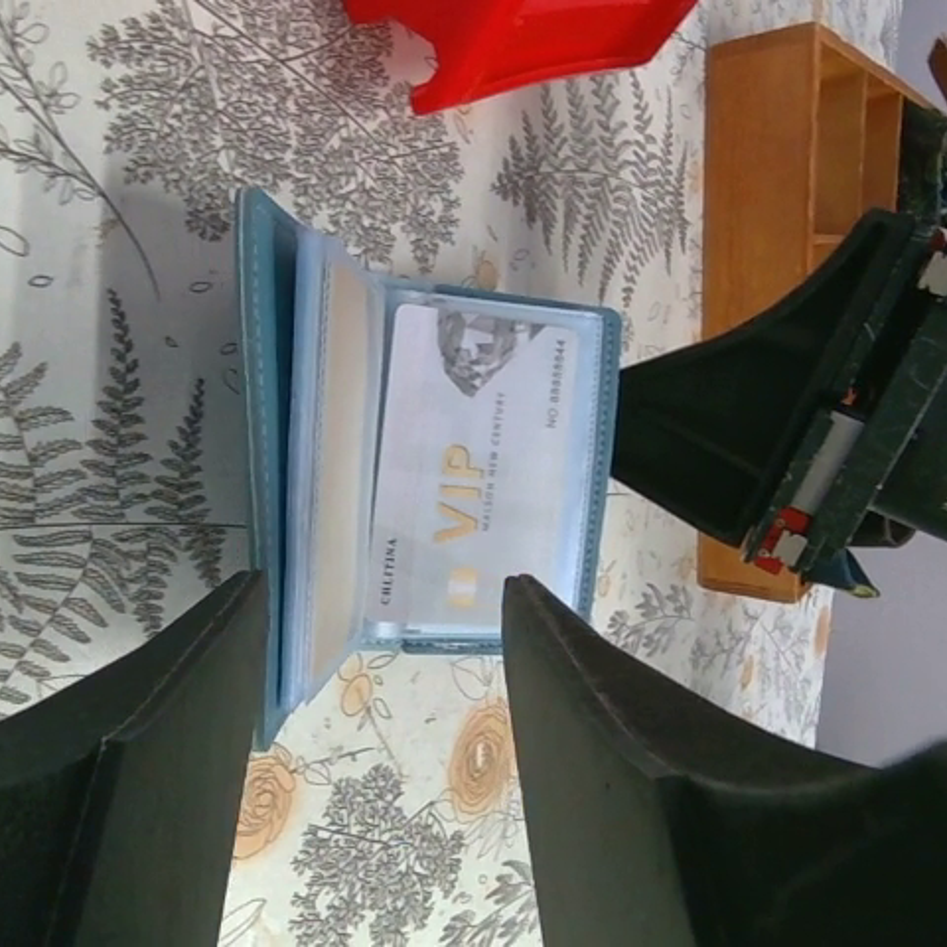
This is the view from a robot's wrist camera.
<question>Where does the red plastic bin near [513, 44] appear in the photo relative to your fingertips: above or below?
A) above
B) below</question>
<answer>A) above</answer>
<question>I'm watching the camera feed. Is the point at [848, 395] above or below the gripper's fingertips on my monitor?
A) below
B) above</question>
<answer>B) above</answer>
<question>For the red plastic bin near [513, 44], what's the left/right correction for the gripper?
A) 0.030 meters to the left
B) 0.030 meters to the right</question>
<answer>B) 0.030 meters to the right</answer>
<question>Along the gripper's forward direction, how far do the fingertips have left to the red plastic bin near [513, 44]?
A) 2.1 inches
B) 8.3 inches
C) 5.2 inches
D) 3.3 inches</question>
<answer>C) 5.2 inches</answer>
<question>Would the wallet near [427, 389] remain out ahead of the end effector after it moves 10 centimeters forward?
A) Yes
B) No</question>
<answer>B) No</answer>
